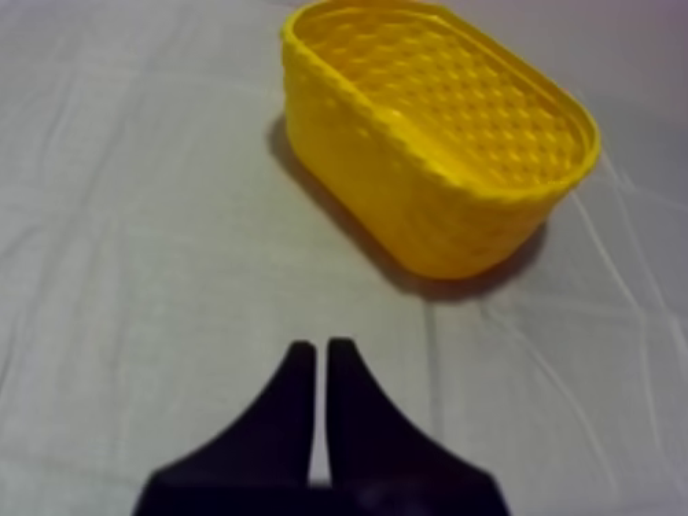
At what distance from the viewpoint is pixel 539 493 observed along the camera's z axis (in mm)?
269

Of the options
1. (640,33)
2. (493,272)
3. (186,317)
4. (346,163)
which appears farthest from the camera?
(640,33)

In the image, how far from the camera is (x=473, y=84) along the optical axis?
418 mm

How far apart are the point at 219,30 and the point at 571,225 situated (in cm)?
39.4

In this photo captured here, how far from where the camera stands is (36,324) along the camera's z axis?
26.2 cm

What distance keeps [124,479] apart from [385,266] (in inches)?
8.22

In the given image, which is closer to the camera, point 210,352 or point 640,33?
point 210,352

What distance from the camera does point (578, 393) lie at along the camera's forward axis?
321 millimetres

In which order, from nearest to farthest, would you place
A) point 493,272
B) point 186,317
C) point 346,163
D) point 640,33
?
point 186,317, point 346,163, point 493,272, point 640,33

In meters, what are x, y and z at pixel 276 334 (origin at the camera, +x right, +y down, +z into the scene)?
(-0.038, 0.043, 0.300)

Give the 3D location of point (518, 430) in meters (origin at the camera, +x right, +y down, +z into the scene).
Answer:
(0.104, 0.103, 0.294)

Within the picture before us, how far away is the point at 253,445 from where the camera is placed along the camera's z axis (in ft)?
0.258

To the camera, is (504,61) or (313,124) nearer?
(313,124)

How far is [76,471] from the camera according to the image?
219 millimetres

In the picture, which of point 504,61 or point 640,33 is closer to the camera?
point 504,61

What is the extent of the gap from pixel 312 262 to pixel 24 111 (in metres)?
0.272

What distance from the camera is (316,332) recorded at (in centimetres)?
30.7

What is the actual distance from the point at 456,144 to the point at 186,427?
1.040 ft

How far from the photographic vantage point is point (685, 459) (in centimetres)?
30.4

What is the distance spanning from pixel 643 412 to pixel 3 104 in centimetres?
55.2

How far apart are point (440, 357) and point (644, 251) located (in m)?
0.263

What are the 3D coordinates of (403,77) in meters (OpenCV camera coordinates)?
(0.052, -0.159, 0.451)

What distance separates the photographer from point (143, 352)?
271 millimetres
